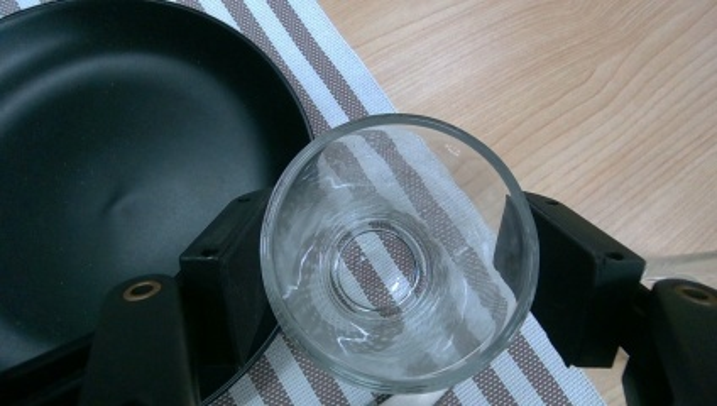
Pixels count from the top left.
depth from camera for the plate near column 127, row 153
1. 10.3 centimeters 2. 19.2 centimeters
2
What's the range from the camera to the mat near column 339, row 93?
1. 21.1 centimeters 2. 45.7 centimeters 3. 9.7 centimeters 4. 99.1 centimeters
1
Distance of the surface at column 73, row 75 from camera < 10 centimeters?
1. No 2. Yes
1
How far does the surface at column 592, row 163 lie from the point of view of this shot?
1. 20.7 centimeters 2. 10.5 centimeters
1
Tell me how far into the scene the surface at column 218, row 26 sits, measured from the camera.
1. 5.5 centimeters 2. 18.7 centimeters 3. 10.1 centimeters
2
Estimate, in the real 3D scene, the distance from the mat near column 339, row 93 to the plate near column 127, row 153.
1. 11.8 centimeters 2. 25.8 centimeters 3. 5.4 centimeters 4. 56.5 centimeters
1
